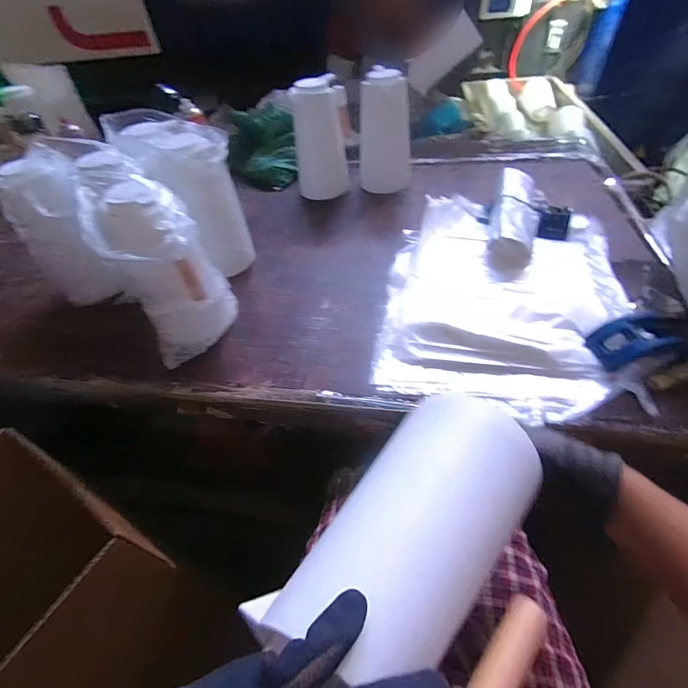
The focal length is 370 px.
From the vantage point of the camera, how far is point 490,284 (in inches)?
26.30

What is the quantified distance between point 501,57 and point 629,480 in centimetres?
236.6

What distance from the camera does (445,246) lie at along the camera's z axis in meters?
0.723

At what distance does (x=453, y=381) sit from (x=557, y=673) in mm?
327

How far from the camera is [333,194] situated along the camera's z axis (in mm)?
955

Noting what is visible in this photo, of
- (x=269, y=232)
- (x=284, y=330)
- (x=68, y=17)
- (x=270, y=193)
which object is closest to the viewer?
(x=284, y=330)

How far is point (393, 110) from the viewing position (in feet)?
2.805

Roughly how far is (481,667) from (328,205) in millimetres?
907

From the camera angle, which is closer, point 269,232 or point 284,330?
point 284,330

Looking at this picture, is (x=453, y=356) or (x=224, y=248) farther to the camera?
(x=224, y=248)

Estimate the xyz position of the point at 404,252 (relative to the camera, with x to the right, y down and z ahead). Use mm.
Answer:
(115, -174, 712)

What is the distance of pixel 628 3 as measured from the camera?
5.237 feet

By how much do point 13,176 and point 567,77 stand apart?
2479mm

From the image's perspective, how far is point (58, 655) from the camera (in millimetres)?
473

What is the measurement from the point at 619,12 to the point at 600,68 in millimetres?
209

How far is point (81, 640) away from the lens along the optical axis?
19.67 inches

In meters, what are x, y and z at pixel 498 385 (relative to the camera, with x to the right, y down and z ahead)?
(0.220, 0.059, 0.535)

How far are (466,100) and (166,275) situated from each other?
190.1 centimetres

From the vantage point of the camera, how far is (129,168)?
590 mm

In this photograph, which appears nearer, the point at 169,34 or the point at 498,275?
the point at 498,275

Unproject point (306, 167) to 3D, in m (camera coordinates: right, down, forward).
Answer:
(-0.092, -0.433, 0.920)

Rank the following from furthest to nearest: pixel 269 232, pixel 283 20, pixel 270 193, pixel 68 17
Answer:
pixel 283 20 → pixel 68 17 → pixel 270 193 → pixel 269 232

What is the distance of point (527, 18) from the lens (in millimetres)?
1728
